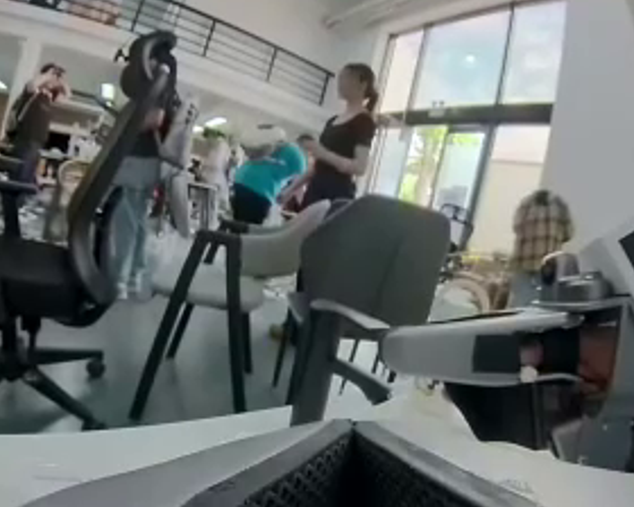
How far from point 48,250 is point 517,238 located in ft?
9.141

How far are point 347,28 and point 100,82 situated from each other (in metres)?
4.508

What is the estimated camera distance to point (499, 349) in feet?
0.490

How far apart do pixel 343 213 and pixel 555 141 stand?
3426 mm

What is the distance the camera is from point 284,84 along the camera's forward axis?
586.2 centimetres

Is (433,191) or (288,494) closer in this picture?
(288,494)

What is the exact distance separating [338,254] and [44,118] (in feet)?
11.617

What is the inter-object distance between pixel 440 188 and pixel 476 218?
72.3cm

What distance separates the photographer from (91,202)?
2.430 feet

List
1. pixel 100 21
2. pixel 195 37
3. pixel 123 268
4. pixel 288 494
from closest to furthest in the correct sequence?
pixel 288 494 → pixel 123 268 → pixel 100 21 → pixel 195 37

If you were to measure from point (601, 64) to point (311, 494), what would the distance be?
4.356 m

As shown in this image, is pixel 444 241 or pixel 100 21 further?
pixel 100 21

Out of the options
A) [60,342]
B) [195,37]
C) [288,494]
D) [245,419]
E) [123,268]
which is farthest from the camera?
[195,37]

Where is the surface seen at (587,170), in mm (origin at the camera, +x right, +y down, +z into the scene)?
(2632, -819, 2746)

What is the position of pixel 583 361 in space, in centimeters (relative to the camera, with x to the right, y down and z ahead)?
(13.0, 5.4, 13.8)

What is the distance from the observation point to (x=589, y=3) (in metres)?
2.644

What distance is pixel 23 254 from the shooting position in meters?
0.795

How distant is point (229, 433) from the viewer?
0.366 meters

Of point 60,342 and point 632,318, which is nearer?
point 632,318

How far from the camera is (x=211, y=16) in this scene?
484.2 cm

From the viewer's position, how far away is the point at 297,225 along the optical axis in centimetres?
103.5

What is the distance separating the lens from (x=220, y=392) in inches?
48.95

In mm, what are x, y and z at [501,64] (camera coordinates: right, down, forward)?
(2431, -2552, 3878)
